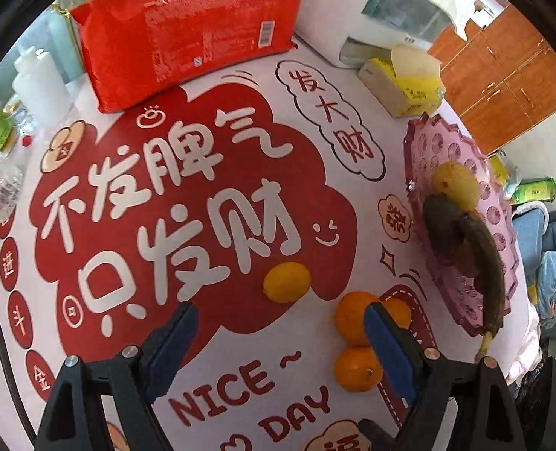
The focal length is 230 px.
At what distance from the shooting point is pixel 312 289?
0.194 metres

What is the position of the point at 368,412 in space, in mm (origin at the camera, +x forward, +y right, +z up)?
(167, 94, -191)

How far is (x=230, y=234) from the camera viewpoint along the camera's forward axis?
0.193 m

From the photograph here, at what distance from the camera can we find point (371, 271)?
21.3 cm

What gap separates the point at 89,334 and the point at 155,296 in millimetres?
81

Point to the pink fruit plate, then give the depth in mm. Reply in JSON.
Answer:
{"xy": [442, 138], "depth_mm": 241}

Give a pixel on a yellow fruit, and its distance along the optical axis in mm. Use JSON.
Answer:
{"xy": [455, 181], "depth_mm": 209}

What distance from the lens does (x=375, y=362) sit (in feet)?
0.495

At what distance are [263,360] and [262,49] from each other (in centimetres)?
36.6

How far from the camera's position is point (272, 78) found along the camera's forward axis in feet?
0.867

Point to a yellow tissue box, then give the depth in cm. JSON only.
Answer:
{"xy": [404, 86], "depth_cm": 25.7}

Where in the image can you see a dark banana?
(483, 259)

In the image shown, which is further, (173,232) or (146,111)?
(146,111)

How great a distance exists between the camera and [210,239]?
7.38 inches

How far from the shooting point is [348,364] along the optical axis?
15.4 centimetres

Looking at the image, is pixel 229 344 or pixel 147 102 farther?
pixel 147 102

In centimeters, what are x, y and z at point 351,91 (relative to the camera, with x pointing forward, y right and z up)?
(29.3, 10.8, 20.2)

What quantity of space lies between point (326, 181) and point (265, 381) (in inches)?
7.80

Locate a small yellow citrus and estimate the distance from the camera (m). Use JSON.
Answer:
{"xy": [286, 281], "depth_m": 0.165}

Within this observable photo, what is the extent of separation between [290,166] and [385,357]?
0.622 feet

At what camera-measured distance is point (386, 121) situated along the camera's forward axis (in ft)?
0.954

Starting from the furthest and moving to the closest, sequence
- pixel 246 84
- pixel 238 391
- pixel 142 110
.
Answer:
pixel 246 84, pixel 142 110, pixel 238 391
